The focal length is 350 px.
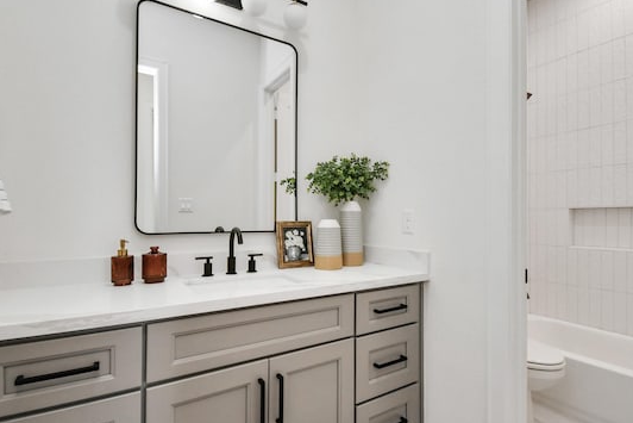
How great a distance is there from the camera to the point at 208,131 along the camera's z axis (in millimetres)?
1673

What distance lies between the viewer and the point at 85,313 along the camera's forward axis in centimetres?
93

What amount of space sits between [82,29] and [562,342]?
3.26m

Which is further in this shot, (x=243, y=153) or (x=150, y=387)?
(x=243, y=153)

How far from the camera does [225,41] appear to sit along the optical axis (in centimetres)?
171

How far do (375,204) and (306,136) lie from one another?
53cm

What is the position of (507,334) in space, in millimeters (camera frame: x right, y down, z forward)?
(713, 458, 1242)

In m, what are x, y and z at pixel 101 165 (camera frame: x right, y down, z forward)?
(-0.83, -0.18, 1.44)

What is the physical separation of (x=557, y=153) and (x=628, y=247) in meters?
0.81

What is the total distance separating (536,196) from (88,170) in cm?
291

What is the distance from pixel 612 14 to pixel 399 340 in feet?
8.63

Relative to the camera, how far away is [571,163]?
245 cm

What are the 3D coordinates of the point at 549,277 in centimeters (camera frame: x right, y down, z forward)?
(180, 51, 256)

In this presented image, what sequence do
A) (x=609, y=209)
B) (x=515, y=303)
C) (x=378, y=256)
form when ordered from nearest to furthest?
(x=515, y=303)
(x=378, y=256)
(x=609, y=209)

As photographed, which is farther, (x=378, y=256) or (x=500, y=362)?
(x=378, y=256)

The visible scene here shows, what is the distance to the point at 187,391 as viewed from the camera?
1.04 metres

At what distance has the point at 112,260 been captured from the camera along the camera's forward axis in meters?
1.33

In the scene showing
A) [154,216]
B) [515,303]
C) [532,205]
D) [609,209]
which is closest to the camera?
[515,303]

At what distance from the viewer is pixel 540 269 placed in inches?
103

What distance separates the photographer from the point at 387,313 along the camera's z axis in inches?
57.4

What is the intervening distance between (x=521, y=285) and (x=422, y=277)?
41 centimetres

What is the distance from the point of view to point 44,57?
136 cm

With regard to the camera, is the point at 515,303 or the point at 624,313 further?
the point at 624,313
